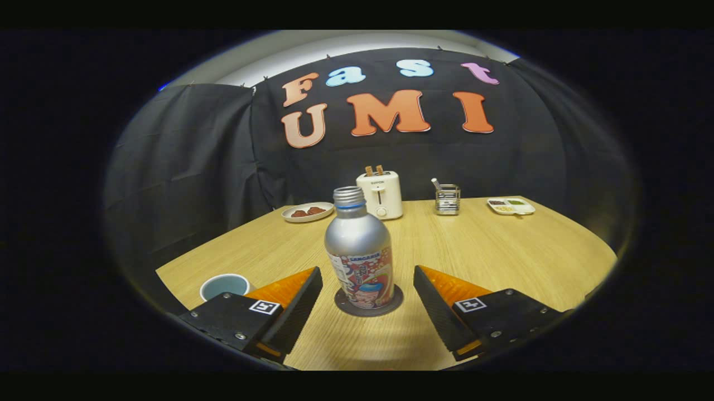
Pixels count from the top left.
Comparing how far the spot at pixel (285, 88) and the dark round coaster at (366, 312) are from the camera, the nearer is the dark round coaster at (366, 312).
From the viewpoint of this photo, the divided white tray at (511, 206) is 46.0 centimetres away.
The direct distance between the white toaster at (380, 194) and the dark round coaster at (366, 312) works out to 44.1 centimetres.
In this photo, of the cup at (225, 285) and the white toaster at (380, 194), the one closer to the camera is the cup.
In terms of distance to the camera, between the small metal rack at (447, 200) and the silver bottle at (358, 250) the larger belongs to the small metal rack.
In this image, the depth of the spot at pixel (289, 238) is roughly 53.0 centimetres.
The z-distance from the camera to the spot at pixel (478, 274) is 23.2 centimetres.
